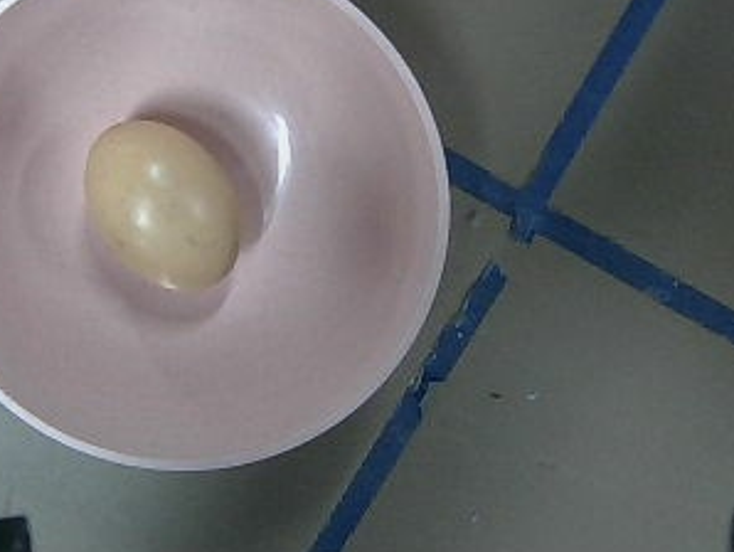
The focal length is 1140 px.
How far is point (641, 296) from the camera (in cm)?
38.9
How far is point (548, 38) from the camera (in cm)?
37.8
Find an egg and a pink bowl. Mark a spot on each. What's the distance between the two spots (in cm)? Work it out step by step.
Egg: at (161, 198), depth ≈ 34.7 cm
Pink bowl: at (210, 38), depth ≈ 36.4 cm
Offset in the image plane ≈ 5.2 cm
Depth offset = 36.4 - 34.7 = 1.7 cm
Straight-line distance = √(offset in the image plane² + depth offset²) = √(5.2² + 1.7²) = 5.5 cm
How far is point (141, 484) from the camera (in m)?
0.40
